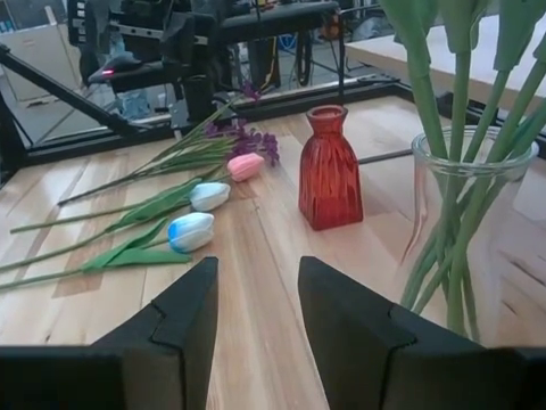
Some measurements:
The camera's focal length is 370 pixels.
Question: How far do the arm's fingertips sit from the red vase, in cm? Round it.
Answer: 26

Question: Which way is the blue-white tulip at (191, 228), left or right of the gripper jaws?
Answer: left

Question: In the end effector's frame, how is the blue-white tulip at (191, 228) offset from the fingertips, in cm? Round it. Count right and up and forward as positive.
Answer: (-4, -9, 23)

